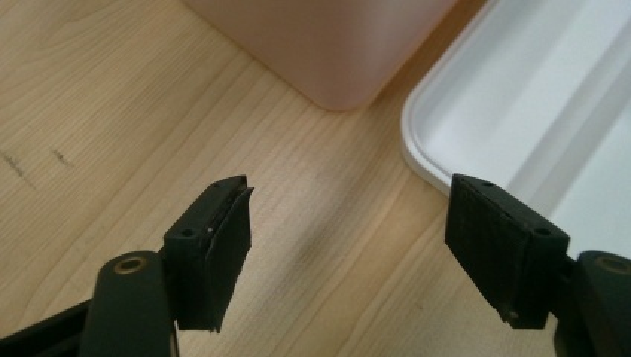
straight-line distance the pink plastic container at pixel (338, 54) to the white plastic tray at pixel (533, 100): 12 cm
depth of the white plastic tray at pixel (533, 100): 17 cm
